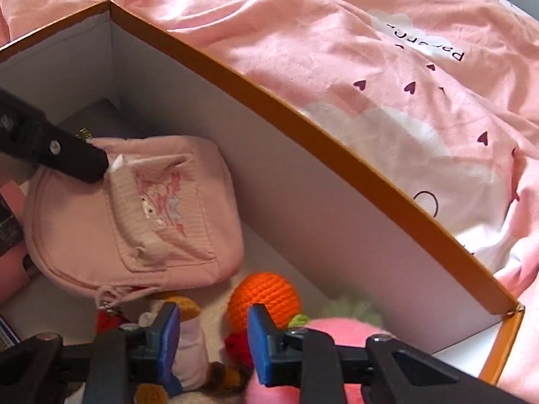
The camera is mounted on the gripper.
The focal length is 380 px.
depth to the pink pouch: 0.19 m.
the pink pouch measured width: 0.08 m.
